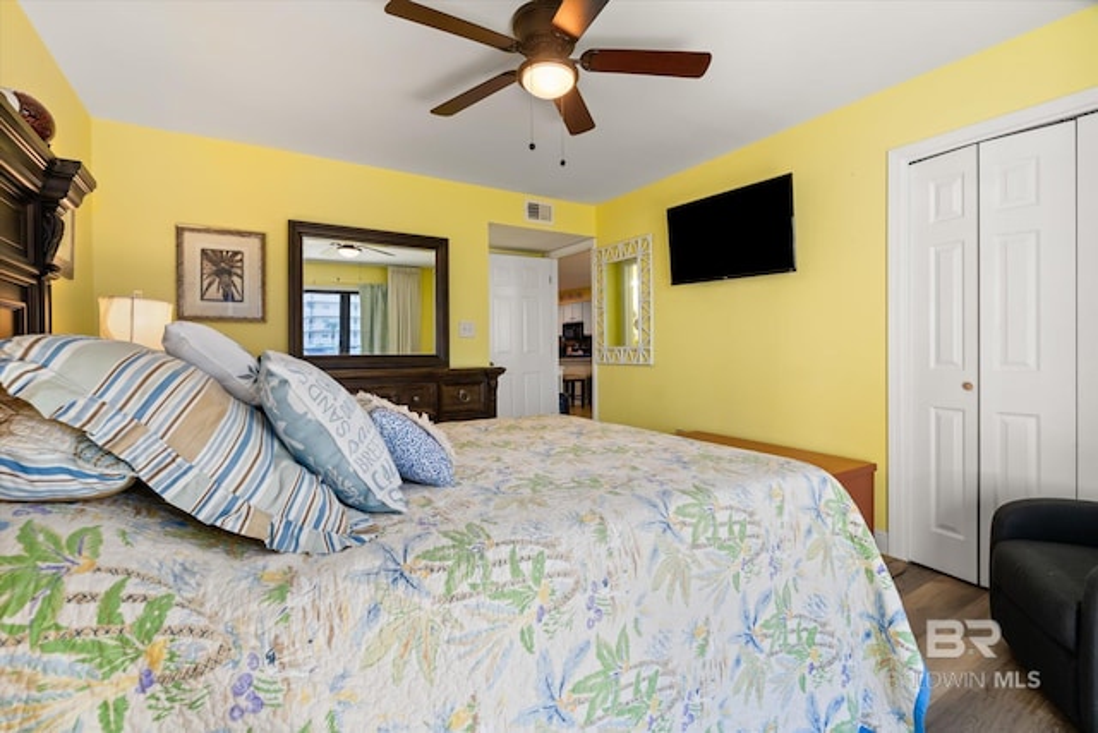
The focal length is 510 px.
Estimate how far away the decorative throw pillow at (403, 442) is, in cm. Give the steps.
Edge pixels: (357, 393), (453, 482)
Physical size ≈ 33.7 cm
Size in pixels = √((453 − 357)² + (482 − 393)²) = 131 px
Depth = focal length × physical size / size in pixels = 510 × 33.7 / 131 = 131.2 cm
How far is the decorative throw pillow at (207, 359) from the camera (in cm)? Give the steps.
Edge pixels: (165, 326), (258, 388)
Physical size ≈ 24.9 cm
Size in pixels = √((258 − 165)² + (388 − 326)²) = 112 px
Depth = focal length × physical size / size in pixels = 510 × 24.9 / 112 = 113.4 cm
